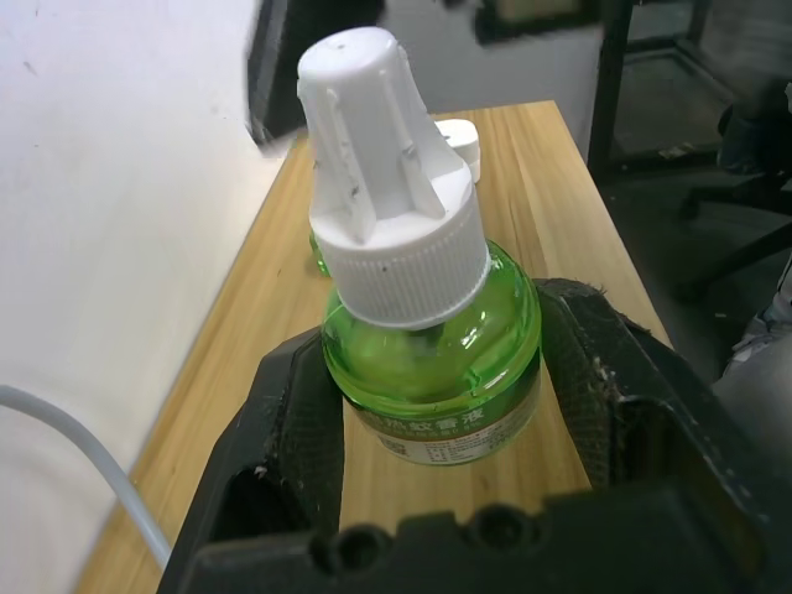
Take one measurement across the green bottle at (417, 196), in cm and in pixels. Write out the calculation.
True size ~ 7.0 cm
Edge pixels: (402, 49), (445, 464)
Apparent size = sqrt((445 - 402)**2 + (464 - 49)**2) = 417 px
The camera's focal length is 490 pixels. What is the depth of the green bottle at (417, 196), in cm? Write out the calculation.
Depth = focal length * true size / apparent size = 490 * 7.0 / 417 = 8.2 cm
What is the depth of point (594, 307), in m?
0.079
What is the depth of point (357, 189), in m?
0.067
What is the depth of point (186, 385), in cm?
26.7
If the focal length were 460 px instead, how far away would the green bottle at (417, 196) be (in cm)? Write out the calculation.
Depth = focal length * true size / apparent size = 460 * 7.0 / 417 = 7.7 cm
